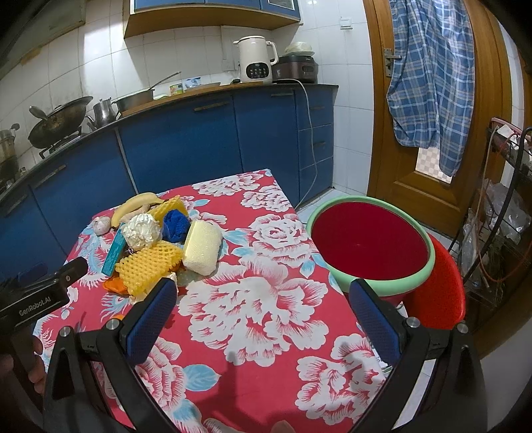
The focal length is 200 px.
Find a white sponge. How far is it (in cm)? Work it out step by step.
Pixel: (202, 248)
Endpoints: (184, 243), (219, 252)
Size in the image = sqrt((219 - 184)^2 + (252 - 243)^2) = 36 px
Physical size ≈ 5.1 cm
Distance = focal length * physical size / size in the image = 200 * 5.1 / 36 = 28.3 cm
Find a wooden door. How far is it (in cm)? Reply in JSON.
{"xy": [383, 144], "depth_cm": 103.3}
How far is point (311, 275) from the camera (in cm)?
24.9
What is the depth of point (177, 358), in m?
0.17
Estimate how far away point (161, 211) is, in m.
0.30
